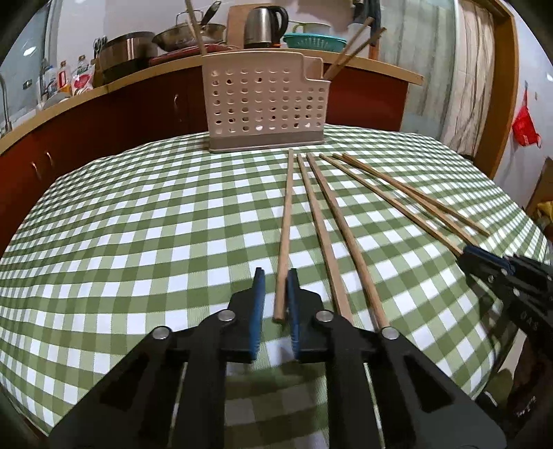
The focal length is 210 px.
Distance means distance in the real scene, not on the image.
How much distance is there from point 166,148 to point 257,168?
0.626 feet

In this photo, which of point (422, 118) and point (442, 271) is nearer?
point (442, 271)

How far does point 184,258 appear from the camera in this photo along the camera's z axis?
144mm

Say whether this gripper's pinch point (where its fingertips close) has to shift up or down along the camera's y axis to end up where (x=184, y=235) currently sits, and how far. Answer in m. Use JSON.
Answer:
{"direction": "up", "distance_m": 0.025}

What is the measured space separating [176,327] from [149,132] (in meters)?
0.789

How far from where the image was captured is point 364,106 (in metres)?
0.565

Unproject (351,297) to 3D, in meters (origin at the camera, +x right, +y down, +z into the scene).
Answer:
(0.047, 0.046, 0.122)

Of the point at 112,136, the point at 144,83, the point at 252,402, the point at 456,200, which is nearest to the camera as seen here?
the point at 252,402

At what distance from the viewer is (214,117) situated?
25.7 centimetres

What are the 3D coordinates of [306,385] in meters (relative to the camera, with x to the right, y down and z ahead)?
(0.015, 0.082, 0.083)

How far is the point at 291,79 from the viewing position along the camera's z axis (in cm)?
24.0

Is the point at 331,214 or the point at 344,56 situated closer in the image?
the point at 331,214

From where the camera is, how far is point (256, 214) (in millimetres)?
184

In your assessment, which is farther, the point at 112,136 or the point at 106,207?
the point at 112,136

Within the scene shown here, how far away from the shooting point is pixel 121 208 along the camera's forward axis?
191 mm

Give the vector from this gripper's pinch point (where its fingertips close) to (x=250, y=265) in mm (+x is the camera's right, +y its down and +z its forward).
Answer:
(-18, -6, 11)

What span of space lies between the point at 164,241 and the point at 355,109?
659 millimetres

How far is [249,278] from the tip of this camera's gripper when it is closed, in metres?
0.017

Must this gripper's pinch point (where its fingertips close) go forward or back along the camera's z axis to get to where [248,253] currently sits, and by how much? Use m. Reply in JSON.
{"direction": "forward", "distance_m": 0.019}

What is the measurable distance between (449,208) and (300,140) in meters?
0.232

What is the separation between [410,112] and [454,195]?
4.759 ft

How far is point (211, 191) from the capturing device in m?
0.212

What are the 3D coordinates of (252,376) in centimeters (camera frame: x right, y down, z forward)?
(-1.2, 7.8, 8.7)

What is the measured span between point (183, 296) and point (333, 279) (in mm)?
96

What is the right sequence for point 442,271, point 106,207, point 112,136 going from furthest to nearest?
point 112,136 > point 106,207 > point 442,271

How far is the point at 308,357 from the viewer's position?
60 mm

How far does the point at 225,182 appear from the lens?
0.226 m
